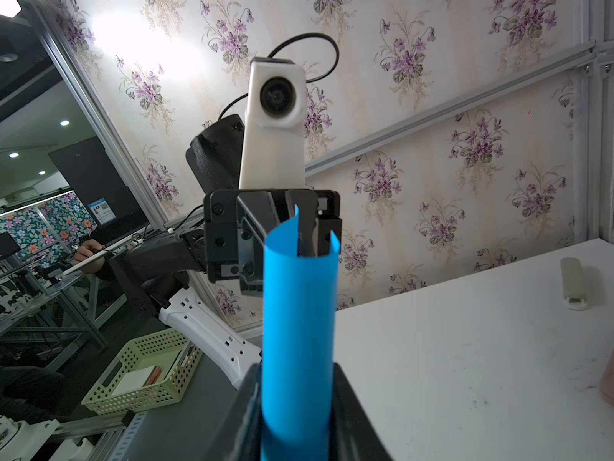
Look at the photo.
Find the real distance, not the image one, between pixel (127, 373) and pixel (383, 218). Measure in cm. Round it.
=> 91 centimetres.
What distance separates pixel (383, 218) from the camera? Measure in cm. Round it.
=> 70 centimetres.
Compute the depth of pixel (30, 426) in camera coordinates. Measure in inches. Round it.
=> 27 inches.
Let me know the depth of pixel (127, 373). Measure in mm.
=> 798 millimetres.
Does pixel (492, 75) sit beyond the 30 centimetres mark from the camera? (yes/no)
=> Yes.
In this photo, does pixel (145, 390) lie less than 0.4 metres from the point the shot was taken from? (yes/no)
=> No.
